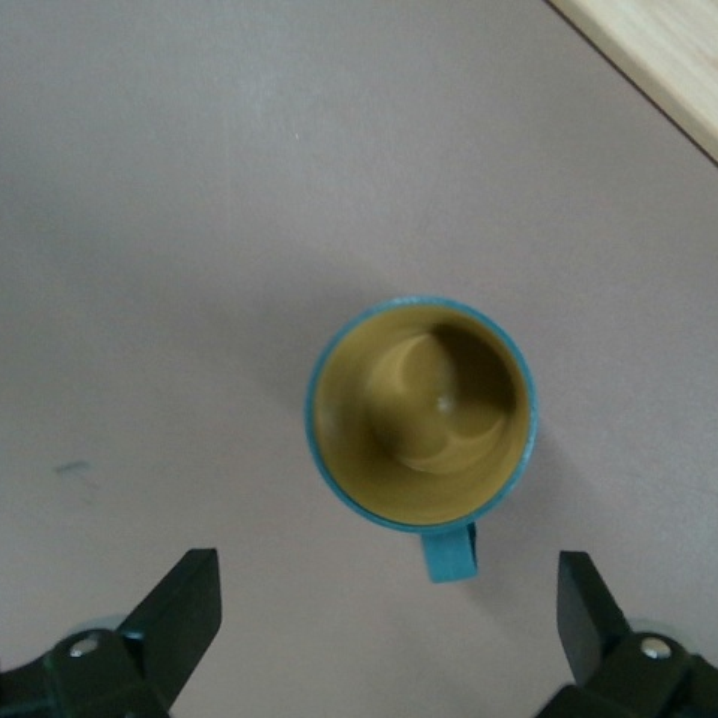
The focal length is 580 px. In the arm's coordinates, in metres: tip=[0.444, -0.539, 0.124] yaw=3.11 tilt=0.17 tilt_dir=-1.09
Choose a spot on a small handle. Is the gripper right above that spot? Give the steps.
Small handle: pixel (448, 549)
Spot straight below the gripper: (427, 501)
Error right in the image ≈ 0.014 m
Error up in the image ≈ -0.003 m
Image right, in the arm's axes = (cos(yaw), sin(yaw)) = (cos(3.11), sin(3.11)) = (-1.000, 0.032)
Image up, in the arm's axes = (-sin(yaw), cos(yaw)) = (-0.032, -1.000)
Move = error right · image right + error up · image up = 0.014 · (-1.000, 0.032) + (-0.003) · (-0.032, -1.000) = (-0.014, 0.003) m
New position = tip + move = (0.444, -0.539) + (-0.014, 0.003) = (0.430, -0.536) m
Length of the move = √((-0.014)² + 0.003²) = 0.014 m
Lined up (within 0.02 m)? 0.014 < 0.02, so yes
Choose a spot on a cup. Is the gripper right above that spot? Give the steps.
Cup: pixel (422, 407)
Spot straight below the gripper: (427, 501)
Error right in the image ≈ -0.002 m
Error up in the image ≈ 0.048 m
Image right, in the arm's axes = (cos(yaw), sin(yaw)) = (cos(3.11), sin(3.11)) = (-1.000, 0.032)
Image up, in the arm's axes = (-sin(yaw), cos(yaw)) = (-0.032, -1.000)
Move = error right · image right + error up · image up = -0.002 · (-1.000, 0.032) + 0.048 · (-0.032, -1.000) = (0.000, -0.048) m
New position = tip + move = (0.444, -0.539) + (0.000, -0.048) = (0.444, -0.587) m
Length of the move = √(0.000² + (-0.048)²) = 0.048 m
Lined up (within 0.02 m)? 0.048 ≥ 0.02, so no
